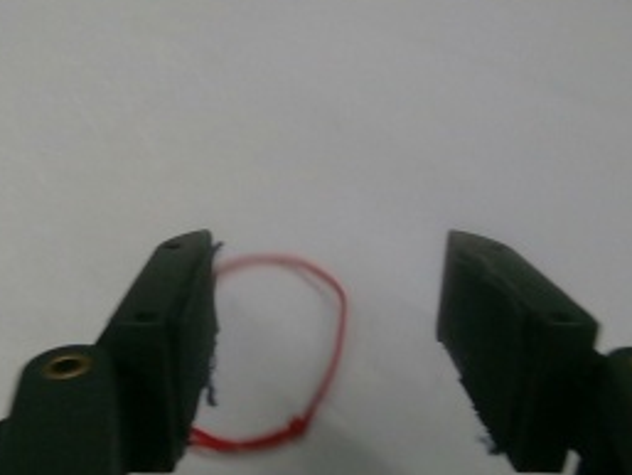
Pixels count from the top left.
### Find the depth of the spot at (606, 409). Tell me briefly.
Somewhere near 2.6 in.

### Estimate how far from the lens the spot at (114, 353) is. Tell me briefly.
Close to 2.7 in.

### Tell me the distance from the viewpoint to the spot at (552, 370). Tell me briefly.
Depth: 2.9 in.

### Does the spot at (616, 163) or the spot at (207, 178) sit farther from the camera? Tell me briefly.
The spot at (616, 163) is further.

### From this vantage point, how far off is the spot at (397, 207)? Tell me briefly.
7.1 in or so.

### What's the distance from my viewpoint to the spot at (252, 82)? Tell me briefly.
It's about 8.6 in away.

